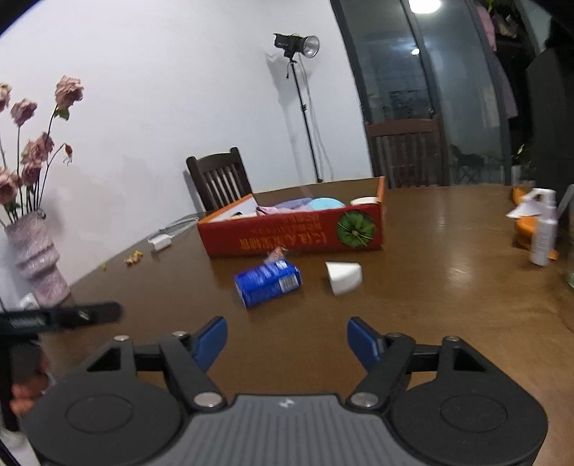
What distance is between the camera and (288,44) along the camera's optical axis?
1.385 metres

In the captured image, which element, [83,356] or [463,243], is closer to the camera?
[83,356]

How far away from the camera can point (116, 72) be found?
64.2 cm

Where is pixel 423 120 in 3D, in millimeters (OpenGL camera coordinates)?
(633, 650, -1010)

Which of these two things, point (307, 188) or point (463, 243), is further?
point (307, 188)

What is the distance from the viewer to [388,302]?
261mm

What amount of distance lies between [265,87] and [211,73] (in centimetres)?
62.9

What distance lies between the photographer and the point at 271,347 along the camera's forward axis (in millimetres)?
240

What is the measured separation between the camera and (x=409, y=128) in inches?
42.18

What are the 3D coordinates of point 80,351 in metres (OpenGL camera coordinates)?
(-0.300, -0.134, -0.281)

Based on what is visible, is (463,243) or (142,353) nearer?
(142,353)

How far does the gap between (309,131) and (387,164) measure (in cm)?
66.4

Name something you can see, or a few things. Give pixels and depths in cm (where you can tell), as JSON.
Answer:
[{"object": "spray bottle", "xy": [544, 229]}, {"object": "small pink wrapper", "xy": [276, 255]}, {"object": "red cardboard box", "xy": [287, 235], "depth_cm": 41.0}, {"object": "blue tissue pack", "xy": [268, 283], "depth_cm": 30.8}, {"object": "light stand", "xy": [305, 108], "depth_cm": 165.6}, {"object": "white wedge-shaped sponge", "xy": [344, 276], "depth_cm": 29.5}]

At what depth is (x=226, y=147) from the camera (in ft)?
4.211

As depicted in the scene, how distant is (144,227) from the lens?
858mm

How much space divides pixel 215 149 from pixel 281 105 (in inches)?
38.04

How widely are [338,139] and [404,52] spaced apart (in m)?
0.933

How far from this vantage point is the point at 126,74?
686 millimetres
